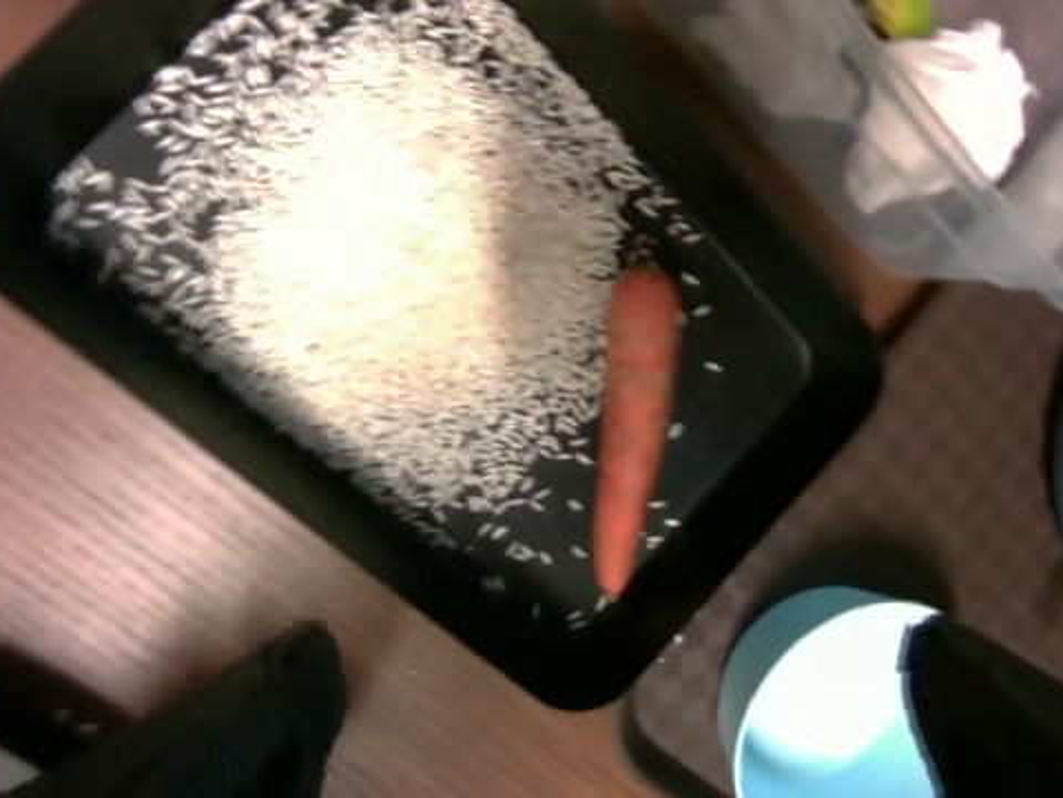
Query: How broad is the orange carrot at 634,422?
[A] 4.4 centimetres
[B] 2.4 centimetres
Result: B
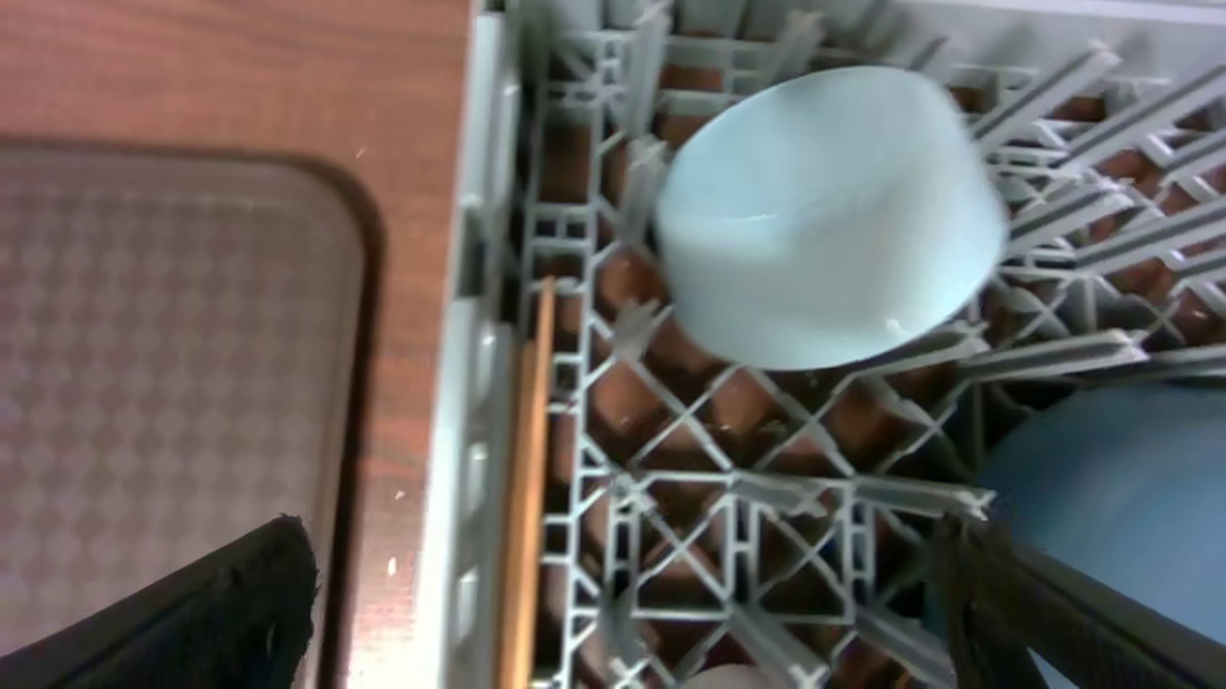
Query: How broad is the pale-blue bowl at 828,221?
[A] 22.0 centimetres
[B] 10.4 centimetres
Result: B
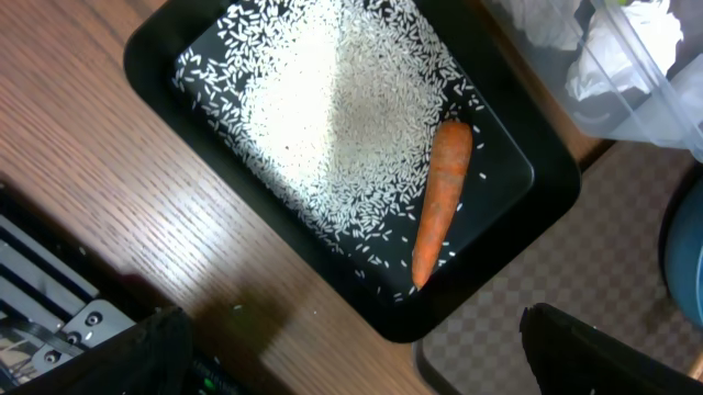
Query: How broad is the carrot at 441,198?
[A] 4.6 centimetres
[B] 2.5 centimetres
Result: B
